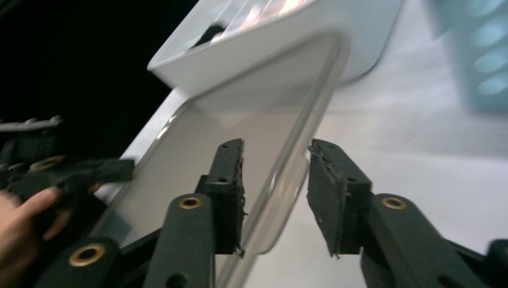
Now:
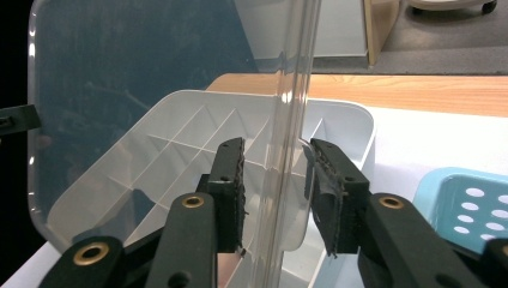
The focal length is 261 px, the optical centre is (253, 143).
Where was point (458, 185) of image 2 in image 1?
out of view
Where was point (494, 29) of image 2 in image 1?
out of view
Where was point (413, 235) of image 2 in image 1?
on the gripper
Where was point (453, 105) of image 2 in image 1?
out of view
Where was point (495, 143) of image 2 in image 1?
out of view
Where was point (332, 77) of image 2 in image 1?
out of view
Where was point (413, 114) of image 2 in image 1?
out of view
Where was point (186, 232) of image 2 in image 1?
on the gripper
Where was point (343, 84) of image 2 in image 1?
out of view
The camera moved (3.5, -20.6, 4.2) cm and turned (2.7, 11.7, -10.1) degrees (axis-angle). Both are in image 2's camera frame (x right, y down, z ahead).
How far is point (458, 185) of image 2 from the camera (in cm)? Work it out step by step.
Same point in image 1: out of view, so can't triangulate
Estimated depth: about 16.2 cm
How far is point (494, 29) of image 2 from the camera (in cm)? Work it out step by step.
Same point in image 1: out of view, so can't triangulate
Estimated depth: about 122.7 cm
